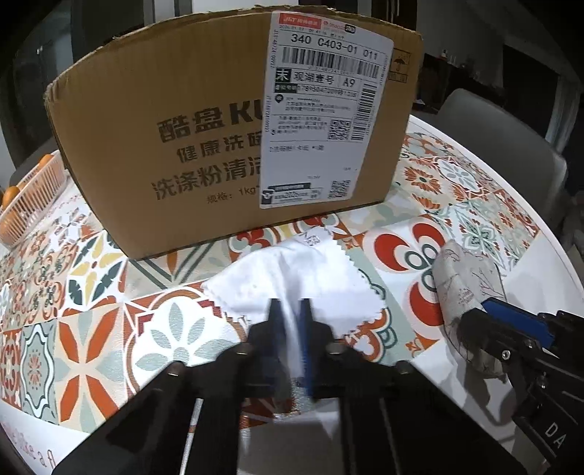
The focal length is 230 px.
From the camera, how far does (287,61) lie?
0.275 feet

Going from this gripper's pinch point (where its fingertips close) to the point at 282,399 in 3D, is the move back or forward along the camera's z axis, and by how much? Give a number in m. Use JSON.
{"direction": "back", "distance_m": 0.034}

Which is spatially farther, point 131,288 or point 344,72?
point 131,288

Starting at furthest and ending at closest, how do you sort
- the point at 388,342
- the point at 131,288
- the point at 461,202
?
1. the point at 461,202
2. the point at 131,288
3. the point at 388,342

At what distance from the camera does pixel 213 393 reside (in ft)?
0.17

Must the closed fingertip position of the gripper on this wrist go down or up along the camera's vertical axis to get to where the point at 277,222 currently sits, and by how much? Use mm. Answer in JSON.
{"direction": "up", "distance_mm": 55}

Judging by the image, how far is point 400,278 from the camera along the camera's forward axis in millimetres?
143

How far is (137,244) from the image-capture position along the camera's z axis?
140 millimetres

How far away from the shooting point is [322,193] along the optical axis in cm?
16.1

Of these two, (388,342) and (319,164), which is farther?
(319,164)

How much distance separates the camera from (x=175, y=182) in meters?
0.12

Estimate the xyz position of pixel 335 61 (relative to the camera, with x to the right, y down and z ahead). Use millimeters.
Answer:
(25, -101, 88)

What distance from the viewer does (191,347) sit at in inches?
4.52

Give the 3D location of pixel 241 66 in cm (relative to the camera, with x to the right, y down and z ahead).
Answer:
(-2.3, -8.8, 8.0)

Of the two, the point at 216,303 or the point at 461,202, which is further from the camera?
the point at 461,202

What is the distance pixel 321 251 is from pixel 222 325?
0.267 feet

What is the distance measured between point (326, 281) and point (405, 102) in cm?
13.8

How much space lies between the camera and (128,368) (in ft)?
0.33

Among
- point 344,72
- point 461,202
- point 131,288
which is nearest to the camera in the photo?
point 344,72

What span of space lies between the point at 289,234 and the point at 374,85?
0.402 feet

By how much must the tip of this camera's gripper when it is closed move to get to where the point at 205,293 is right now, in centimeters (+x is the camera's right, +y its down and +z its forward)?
(-5.5, -0.5, 0.8)

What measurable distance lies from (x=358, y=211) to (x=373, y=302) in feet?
0.28

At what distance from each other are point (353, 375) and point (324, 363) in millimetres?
12

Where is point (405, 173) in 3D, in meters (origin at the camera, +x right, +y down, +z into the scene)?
(0.140, -0.090, 0.234)

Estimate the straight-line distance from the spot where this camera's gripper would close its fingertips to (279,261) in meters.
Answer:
0.03

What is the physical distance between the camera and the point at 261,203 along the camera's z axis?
151mm

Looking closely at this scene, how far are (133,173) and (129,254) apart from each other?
0.242 ft
